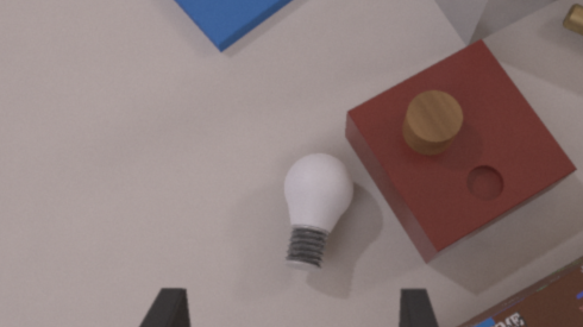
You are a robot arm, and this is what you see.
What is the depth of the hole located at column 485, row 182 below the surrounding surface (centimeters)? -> 0.4
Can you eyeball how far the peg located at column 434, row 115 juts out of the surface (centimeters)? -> 1.6
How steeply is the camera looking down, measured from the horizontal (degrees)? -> 71
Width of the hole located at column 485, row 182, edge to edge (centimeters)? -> 1.6
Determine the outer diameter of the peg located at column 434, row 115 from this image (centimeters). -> 2.3
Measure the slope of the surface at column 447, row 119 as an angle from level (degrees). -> 0
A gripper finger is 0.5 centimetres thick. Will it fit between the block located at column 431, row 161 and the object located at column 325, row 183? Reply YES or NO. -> YES
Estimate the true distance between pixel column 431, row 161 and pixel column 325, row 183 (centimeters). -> 4.6
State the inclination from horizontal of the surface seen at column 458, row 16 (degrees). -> 90
